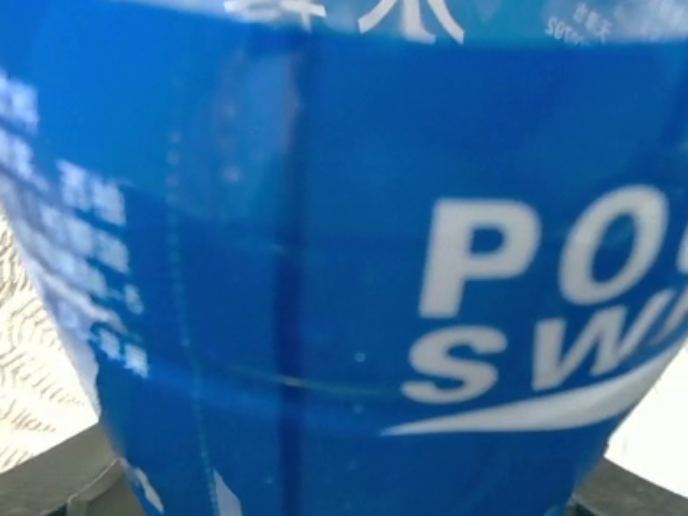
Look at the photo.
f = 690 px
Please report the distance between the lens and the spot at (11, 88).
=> In this image, the depth of the spot at (11, 88) is roughly 2 in.
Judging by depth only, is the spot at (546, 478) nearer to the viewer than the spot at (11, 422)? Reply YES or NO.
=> YES
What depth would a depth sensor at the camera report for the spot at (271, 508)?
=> The distance from the camera to the spot at (271, 508) comes out to 2 in.
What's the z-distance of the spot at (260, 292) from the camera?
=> Along the camera's viewing axis, the spot at (260, 292) is 2 in out.
